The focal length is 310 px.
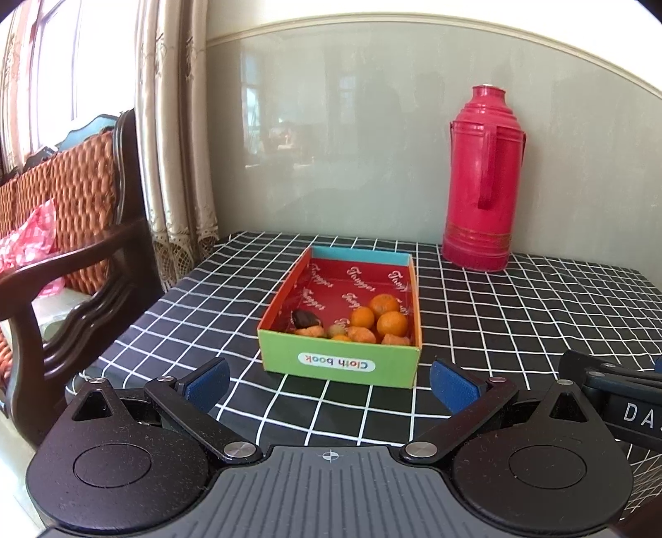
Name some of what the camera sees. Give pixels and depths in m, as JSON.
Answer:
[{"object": "wooden chair", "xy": [70, 256], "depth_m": 0.470}, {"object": "cardboard box", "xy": [337, 364], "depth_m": 0.299}, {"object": "tall red thermos", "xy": [482, 181], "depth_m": 0.452}, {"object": "dark brown fruit", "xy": [305, 318], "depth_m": 0.370}]

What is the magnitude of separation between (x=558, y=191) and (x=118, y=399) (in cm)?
81.1

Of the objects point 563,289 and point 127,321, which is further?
point 127,321

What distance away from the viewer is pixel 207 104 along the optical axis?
2.152 ft

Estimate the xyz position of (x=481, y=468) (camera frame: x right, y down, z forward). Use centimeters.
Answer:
(3.1, 3.8, 5.1)

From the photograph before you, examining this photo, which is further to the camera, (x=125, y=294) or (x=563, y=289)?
(x=125, y=294)

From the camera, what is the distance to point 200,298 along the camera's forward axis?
465 millimetres

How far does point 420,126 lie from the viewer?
585 mm

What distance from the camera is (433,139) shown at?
0.591m

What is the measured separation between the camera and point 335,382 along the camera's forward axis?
31.3cm

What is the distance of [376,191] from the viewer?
0.674 metres

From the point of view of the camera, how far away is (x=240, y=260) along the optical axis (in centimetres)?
59.1

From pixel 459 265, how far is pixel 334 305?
0.283 m

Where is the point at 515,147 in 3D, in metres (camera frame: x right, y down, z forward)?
(0.327, -0.245, 0.436)

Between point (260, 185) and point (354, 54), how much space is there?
39.3 centimetres

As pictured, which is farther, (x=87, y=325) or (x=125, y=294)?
(x=125, y=294)

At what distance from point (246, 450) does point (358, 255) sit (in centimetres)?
44.2

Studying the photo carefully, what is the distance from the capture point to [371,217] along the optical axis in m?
0.702
